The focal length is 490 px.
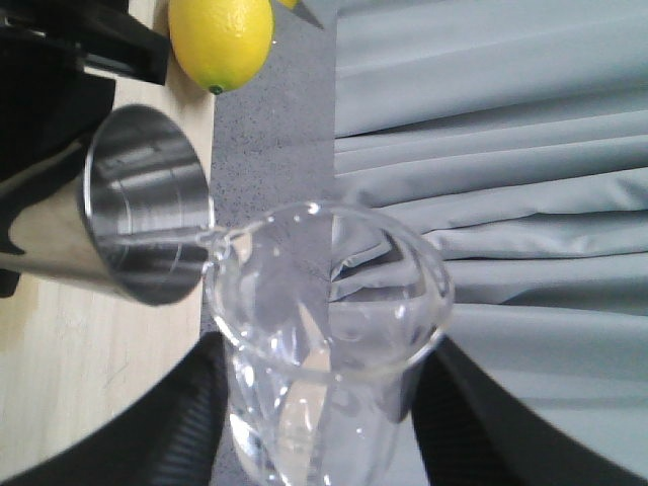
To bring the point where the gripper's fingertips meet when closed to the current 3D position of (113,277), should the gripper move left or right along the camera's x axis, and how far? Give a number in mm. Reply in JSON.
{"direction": "left", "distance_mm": 50}

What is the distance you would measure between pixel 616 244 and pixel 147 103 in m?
0.501

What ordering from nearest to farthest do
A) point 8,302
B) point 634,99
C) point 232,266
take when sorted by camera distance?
point 232,266
point 8,302
point 634,99

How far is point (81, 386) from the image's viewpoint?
0.243 m

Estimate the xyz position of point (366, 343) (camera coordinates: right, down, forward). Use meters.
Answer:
(0.011, 0.032, 0.142)

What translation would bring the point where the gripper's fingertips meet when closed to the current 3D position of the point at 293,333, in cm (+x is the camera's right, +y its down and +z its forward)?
(-1.1, -0.3, 2.4)

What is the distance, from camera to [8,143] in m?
0.148

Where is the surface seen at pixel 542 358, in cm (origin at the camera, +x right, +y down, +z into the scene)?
(24.9, 14.7, 58.0)

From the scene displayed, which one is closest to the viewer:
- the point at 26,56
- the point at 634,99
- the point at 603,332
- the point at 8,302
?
the point at 26,56

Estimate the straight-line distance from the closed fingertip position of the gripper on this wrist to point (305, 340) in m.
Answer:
0.027

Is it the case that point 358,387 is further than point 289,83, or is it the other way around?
point 289,83

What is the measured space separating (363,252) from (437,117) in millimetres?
594

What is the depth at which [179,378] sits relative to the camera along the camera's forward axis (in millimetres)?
90

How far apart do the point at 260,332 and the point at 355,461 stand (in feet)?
0.133

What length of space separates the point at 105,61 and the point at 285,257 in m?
0.111

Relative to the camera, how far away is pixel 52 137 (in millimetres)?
156

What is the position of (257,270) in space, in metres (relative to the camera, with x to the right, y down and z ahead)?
(-0.017, 0.009, 0.117)

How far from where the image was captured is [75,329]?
0.794 feet

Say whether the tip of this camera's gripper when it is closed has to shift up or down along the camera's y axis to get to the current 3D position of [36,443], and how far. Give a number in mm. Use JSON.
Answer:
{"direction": "down", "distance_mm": 61}

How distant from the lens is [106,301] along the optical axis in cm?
26.2

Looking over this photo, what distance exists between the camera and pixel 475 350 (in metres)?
0.599

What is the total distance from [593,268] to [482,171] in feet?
0.545

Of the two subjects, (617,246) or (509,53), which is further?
(509,53)

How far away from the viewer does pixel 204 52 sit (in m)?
0.290

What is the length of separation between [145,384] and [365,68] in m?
0.558

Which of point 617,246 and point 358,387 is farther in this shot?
point 617,246

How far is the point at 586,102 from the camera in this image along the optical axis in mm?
629
